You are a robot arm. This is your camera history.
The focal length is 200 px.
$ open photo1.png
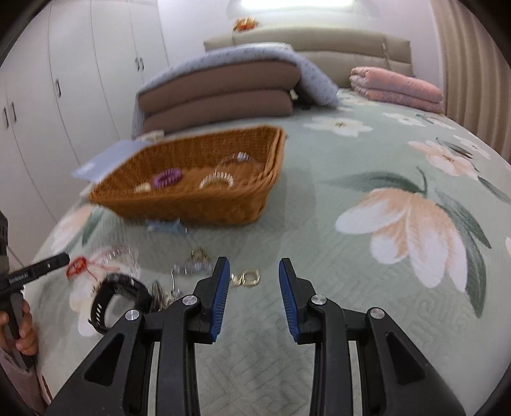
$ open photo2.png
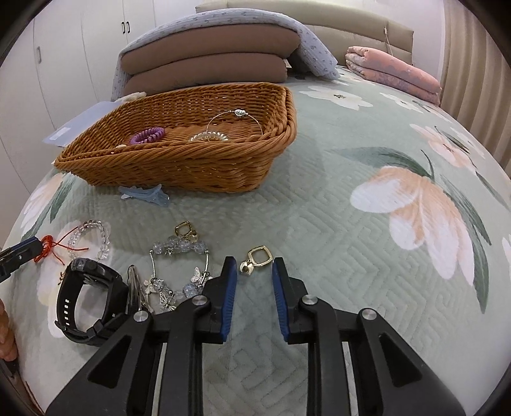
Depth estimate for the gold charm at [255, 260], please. That's 13.3 cm.
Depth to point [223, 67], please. About 48.7 cm from the camera.
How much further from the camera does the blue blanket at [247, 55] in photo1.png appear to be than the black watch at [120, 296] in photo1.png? The gap is 34.3 cm.
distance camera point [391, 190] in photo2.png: 17.3 cm from the camera.
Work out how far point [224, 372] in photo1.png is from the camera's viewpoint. The camera is 10.3 cm from point [224, 372] in photo1.png.
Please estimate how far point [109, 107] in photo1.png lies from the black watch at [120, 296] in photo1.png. It comes to 152.7 cm.
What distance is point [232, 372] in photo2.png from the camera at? About 8.3 cm from the camera.
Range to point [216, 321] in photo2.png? Roughly 6.8 cm.
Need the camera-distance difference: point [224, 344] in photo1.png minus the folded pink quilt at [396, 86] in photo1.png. My estimate is -63.4 cm.
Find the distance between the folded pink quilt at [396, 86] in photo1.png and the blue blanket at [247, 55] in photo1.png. That's roughly 93.4 cm.
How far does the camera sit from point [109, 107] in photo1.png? Looks like 100.0 cm.
